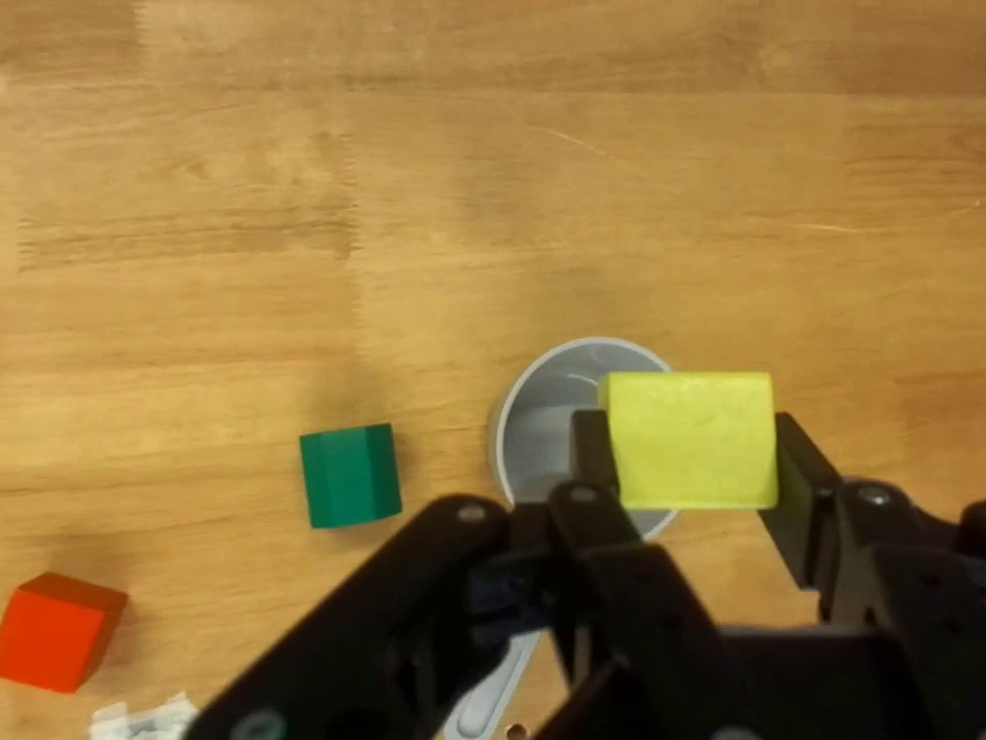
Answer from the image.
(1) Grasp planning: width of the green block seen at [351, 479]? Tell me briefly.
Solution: The width across the green block seen at [351, 479] works out to 3.6 cm.
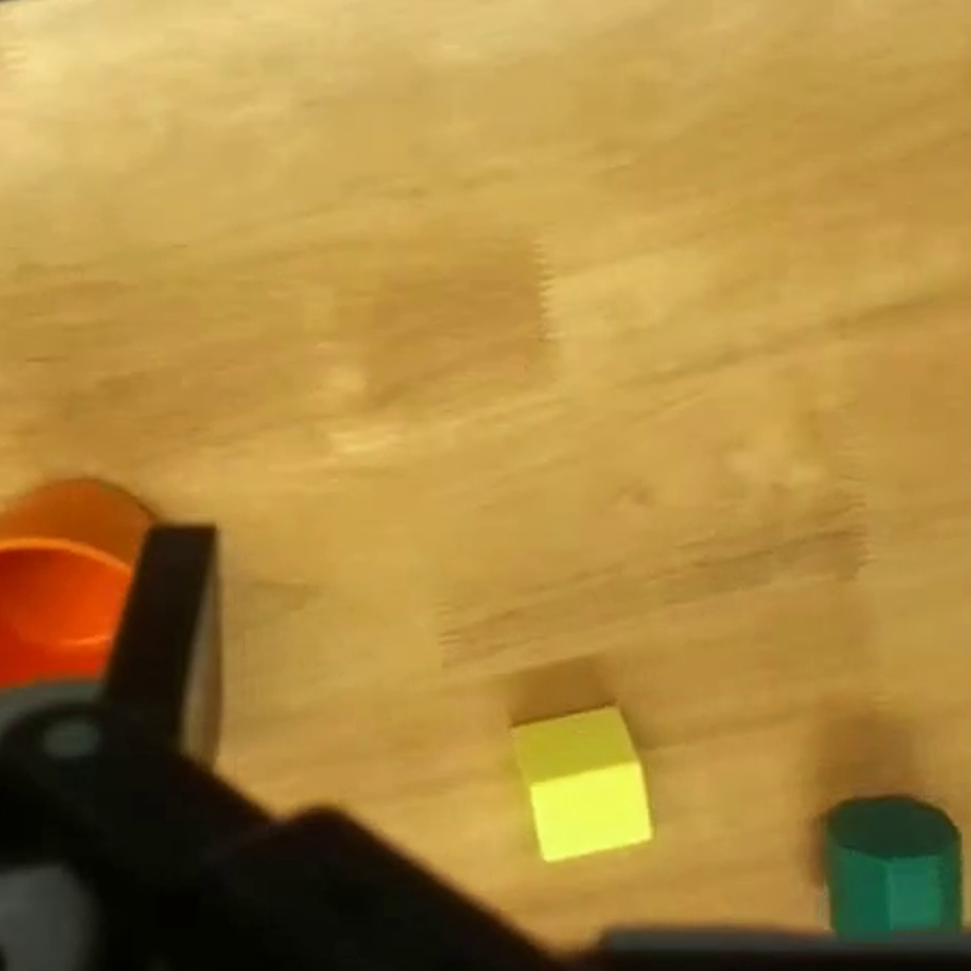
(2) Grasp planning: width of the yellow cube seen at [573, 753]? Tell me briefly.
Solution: The width across the yellow cube seen at [573, 753] works out to 3.4 cm.
